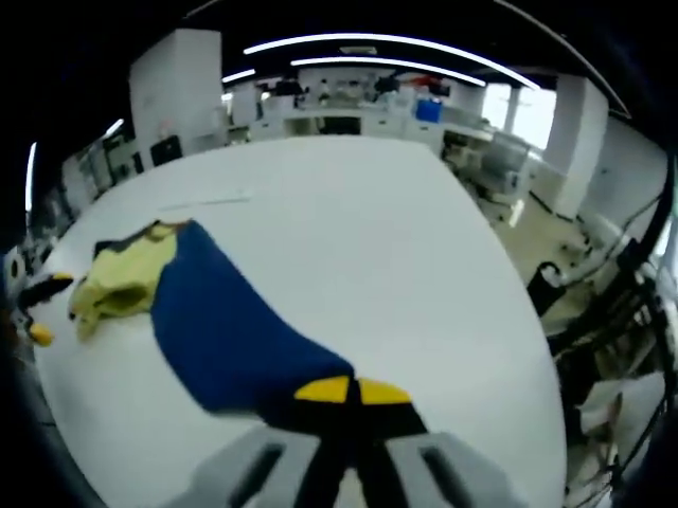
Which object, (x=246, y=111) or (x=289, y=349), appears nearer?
(x=289, y=349)

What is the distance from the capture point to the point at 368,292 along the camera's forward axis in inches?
8.97

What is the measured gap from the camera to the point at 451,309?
0.695ft

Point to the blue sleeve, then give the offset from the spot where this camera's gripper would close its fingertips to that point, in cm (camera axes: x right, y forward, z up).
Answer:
[228, 333], offset (-12.4, 5.5, -0.2)

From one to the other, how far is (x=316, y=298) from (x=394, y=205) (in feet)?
0.75

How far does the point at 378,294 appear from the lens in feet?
0.74

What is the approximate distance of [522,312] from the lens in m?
0.20

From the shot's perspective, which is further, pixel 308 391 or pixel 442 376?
pixel 442 376

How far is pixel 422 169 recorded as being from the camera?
51.8cm

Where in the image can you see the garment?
(111, 280)

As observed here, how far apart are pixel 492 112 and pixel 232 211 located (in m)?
6.64

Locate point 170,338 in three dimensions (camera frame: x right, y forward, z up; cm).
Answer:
(-18.5, 16.9, -6.7)

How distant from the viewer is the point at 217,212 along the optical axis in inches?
14.10

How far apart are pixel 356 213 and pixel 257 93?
2357 mm

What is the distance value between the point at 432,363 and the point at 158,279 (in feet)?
1.13

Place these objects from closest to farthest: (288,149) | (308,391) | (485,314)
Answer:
(308,391) → (485,314) → (288,149)

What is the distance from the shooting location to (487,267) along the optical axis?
25.9cm

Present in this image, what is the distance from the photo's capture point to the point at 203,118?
1.70m

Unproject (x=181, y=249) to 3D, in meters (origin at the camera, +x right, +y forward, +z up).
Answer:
(-0.255, 0.271, 0.037)
